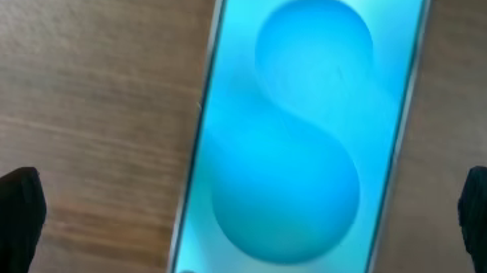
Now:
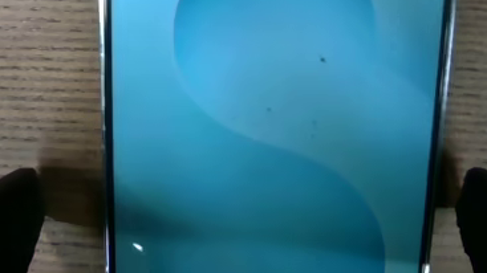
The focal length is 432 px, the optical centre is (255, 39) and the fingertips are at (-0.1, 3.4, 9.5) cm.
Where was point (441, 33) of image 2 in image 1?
[408, 68]
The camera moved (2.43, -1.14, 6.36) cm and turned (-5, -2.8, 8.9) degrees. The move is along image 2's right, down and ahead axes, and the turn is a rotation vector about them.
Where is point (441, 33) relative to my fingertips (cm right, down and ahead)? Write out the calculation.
Match in image 1: (408, 68)
Lens distortion: small
With the camera's turn undone = (408, 68) rotated by (5, 2.8, -8.9) degrees = (432, 4)
Shift in y = 4 - 33 = -29 px
Pixels from centre = 4 - 39 = -35 px
Depth = (focal length * move down - pixels from centre * move ahead) / shift = (432 * (-1.14) - (-35) * 6.36) / (-29) = (-492.48 - (-222.6)) / (-29) = -269.88 / (-29) = 9.3 cm
Right of the camera = (x - centre x) * depth / focal length = (441 - 255) * 9.3 / 432 = 4.0 cm
Down from the camera = (y - centre y) * depth / focal length = (33 - 39) * 9.3 / 432 = -0.1 cm
From the fingertips = (right, down, depth) - fingertips = (4.0, -0.1, 9.3) - (-0.1, 3.4, 9.5) = (4.1, -3.5, -0.2) cm
Would the fingertips close on that exact spot? no
